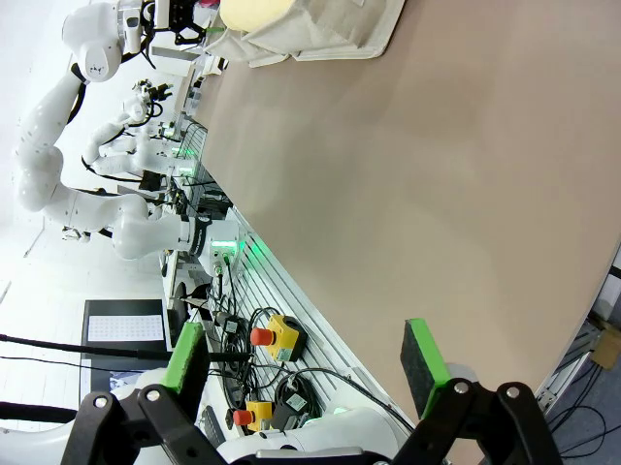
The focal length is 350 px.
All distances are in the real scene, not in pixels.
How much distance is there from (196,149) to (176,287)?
94.9 centimetres

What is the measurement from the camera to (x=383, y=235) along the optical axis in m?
0.35

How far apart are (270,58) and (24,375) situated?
3705 millimetres

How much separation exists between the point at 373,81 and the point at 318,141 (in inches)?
4.80

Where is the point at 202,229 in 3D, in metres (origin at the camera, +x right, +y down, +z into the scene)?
(-0.338, -0.033, 1.058)

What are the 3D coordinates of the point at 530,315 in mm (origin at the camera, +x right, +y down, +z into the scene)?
(150, 52, 205)

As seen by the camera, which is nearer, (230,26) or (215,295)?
(230,26)

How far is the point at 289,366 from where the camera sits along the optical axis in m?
0.75

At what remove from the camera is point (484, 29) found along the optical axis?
0.25 meters

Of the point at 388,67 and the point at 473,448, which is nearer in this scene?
the point at 473,448

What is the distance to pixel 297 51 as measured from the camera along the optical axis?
565mm

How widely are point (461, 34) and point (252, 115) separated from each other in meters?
0.56

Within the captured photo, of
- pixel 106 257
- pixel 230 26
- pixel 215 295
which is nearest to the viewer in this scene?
pixel 230 26

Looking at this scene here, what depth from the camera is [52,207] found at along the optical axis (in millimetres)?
755

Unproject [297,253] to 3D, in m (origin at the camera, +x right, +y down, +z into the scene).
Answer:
(-0.019, 0.019, 0.491)

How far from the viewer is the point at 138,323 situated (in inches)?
49.24

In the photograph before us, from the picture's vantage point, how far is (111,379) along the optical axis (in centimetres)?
99.9

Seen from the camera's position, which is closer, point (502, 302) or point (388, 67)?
point (502, 302)

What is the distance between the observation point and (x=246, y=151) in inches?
29.35

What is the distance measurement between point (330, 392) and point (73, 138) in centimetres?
537.5

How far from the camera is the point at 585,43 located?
0.555 ft

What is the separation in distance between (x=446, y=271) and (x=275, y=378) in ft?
2.04

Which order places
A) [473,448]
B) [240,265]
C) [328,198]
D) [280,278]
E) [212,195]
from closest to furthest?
[473,448]
[328,198]
[280,278]
[240,265]
[212,195]
